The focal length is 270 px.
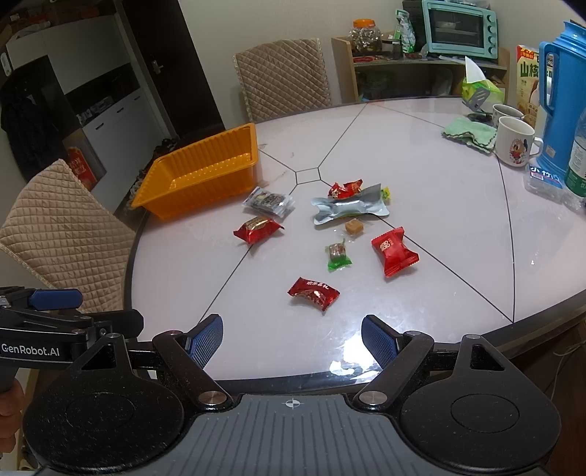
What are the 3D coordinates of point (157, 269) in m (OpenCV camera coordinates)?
(-0.240, 0.029, 0.440)

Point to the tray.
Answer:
(220, 179)

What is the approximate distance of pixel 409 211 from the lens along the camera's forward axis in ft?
1.301

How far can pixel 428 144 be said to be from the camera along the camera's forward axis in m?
0.513

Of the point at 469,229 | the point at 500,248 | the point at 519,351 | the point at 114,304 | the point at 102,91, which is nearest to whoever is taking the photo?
the point at 519,351

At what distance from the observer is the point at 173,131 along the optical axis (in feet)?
9.889

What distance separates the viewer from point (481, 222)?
1.143 feet

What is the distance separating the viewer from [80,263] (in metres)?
0.803

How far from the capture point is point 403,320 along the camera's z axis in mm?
289

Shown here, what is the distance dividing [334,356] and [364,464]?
0.847 feet

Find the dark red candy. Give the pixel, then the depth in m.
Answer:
[313,293], 0.323 m

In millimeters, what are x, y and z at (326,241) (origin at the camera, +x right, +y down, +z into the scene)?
(48, -16, 393)

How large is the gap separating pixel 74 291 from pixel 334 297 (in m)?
0.290

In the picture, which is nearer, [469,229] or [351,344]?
[351,344]

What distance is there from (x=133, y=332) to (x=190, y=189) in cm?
38.4

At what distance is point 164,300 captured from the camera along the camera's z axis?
0.389 m

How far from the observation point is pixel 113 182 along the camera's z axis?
6.731 feet

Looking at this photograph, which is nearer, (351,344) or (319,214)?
(351,344)

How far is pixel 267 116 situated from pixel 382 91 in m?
0.706
